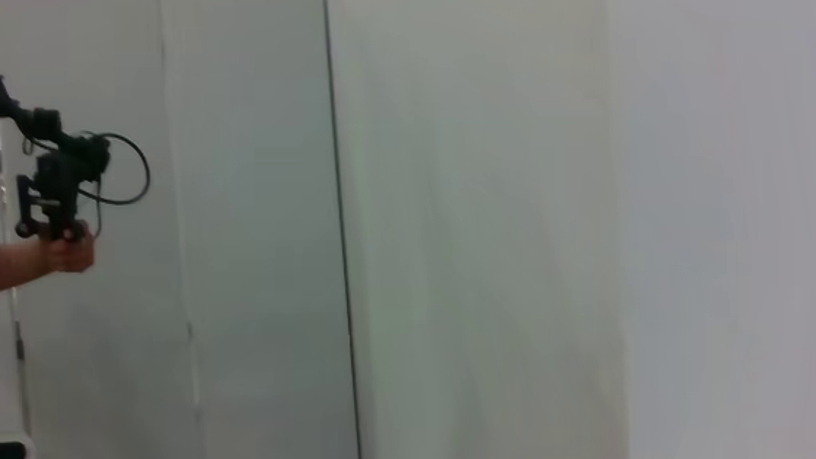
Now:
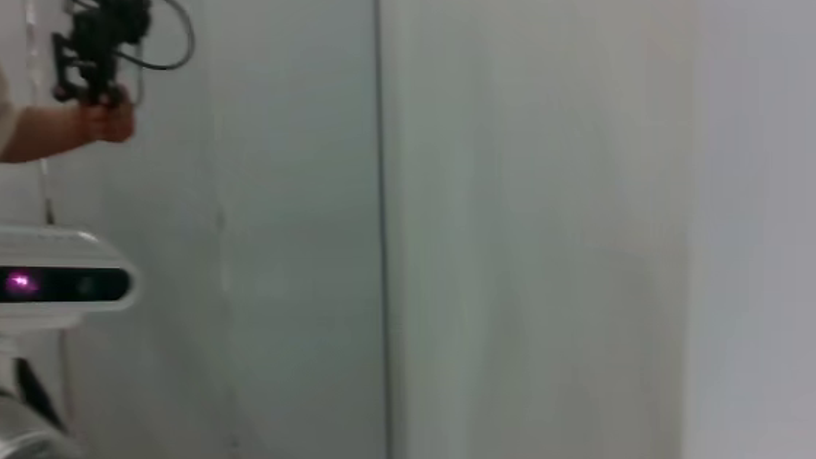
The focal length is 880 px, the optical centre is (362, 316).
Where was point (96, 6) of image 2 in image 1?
[57, 148]
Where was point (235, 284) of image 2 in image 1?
[205, 395]
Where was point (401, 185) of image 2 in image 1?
[362, 290]
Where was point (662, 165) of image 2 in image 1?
[592, 271]
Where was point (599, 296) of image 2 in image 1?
[549, 395]
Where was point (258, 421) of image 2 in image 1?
out of view
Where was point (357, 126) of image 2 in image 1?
[318, 234]
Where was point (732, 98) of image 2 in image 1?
[639, 214]
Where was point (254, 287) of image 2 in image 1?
[224, 397]
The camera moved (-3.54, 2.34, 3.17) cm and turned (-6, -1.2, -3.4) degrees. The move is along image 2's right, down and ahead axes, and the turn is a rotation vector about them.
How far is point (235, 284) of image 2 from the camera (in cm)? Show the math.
Same point in image 1: (205, 395)
Lens distortion: small
With the camera's turn undone = (205, 395) rotated by (6, 1.2, 3.4) degrees = (223, 294)
Disparity in x = 223 - 235 = -12 px
Pixels from centre = 223 - 362 = -139 px
Depth = (focal length × move right - pixels from centre × move ahead) / disparity = (880 × (-3.54) - (-139) × 3.17) / (-12) = (-3115.2 - (-440.63)) / (-12) = -2674.57 / (-12) = 222.9 cm
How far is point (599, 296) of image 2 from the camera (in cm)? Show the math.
Same point in image 1: (549, 395)
Lens distortion: small
With the camera's turn undone = (549, 395) rotated by (6, 1.2, 3.4) degrees = (565, 314)
Disparity in x = 565 - 599 = -34 px
Pixels from centre = 565 - 362 = 203 px
Depth = (focal length × move right - pixels from centre × move ahead) / disparity = (880 × (-3.54) - 203 × 3.17) / (-34) = (-3115.2 - 643.51) / (-34) = -3758.71 / (-34) = 110.6 cm
